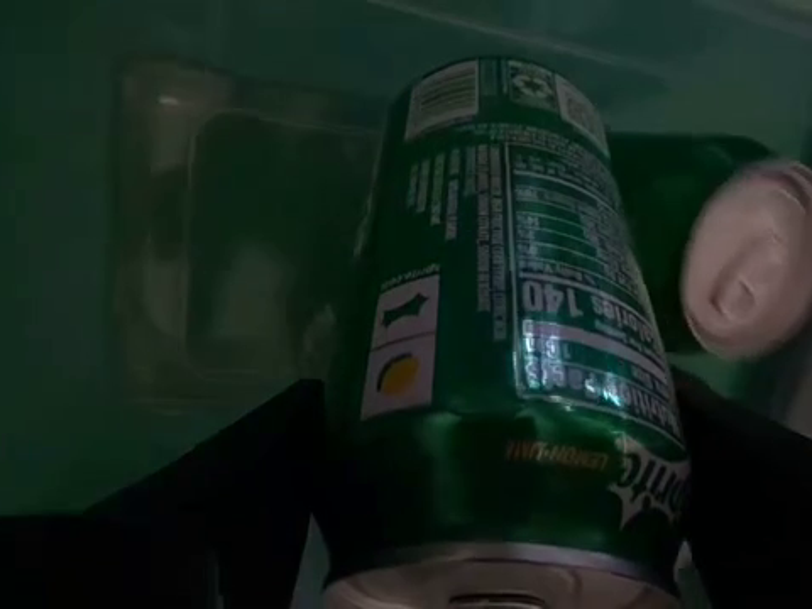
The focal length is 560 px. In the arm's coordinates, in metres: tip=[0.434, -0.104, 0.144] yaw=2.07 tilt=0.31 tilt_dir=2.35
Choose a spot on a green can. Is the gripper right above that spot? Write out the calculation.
Green can: pixel (515, 339)
Going straight down, the gripper lands at: (477, 400)
Offset right in the image ≈ -0.005 m, ignoring height (the point only appears right of the landing spot because of the viewpoint)
Offset up in the image ≈ 0.021 m
Image right, in the arm's axes = (cos(yaw), sin(yaw)) = (cos(2.07), sin(2.07)) = (-0.479, 0.878)
Image up, in the arm's axes = (-sin(yaw), cos(yaw)) = (-0.878, -0.479)
Move = offset right × image right + offset up × image up = -0.005 × (-0.479, 0.878) + 0.021 × (-0.878, -0.479) = (-0.016, -0.014) m
Goal = tip + move = (0.434, -0.104) + (-0.016, -0.014) = (0.418, -0.118) m
Distance to move = √((-0.016)² + (-0.014)²) = 0.021 m
Lined up (within 0.02 m)? 0.021 ≥ 0.02, so no
